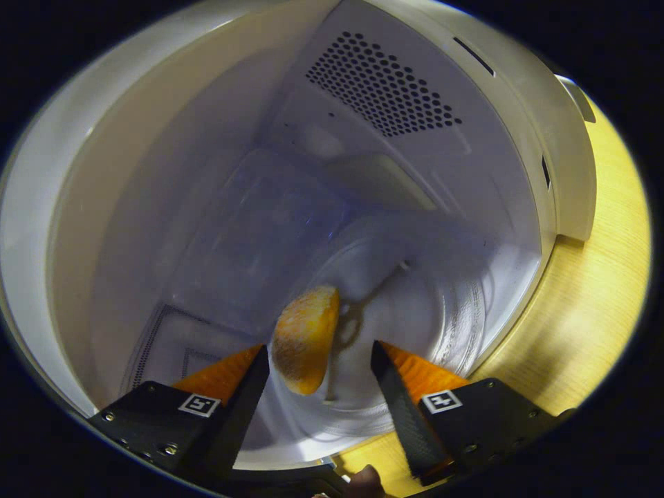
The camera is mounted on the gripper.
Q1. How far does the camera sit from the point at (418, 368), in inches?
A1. Roughly 3.6 in from the viewpoint.

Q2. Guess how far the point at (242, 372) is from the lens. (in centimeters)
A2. It's 9.1 cm away.

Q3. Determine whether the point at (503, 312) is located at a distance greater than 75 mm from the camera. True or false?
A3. true

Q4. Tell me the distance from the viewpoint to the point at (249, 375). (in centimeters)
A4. The camera is 8.9 cm from the point at (249, 375).

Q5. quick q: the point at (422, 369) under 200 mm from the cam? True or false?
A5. true

